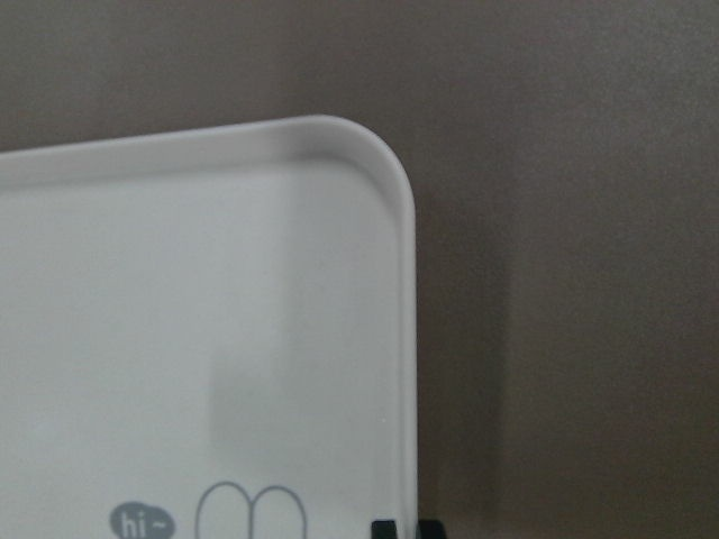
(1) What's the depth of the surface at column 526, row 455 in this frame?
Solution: Relative to the camera, the surface at column 526, row 455 sits at a depth of 16.2 centimeters.
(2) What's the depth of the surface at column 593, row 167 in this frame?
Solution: Relative to the camera, the surface at column 593, row 167 sits at a depth of 16.9 centimeters.
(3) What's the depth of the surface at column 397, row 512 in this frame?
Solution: Relative to the camera, the surface at column 397, row 512 sits at a depth of 16.8 centimeters.
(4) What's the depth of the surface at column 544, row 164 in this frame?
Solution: Relative to the camera, the surface at column 544, row 164 sits at a depth of 17.4 centimeters.
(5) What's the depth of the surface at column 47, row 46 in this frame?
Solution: Relative to the camera, the surface at column 47, row 46 sits at a depth of 24.8 centimeters.
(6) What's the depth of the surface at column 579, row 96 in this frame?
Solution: Relative to the camera, the surface at column 579, row 96 sits at a depth of 17.3 centimeters.
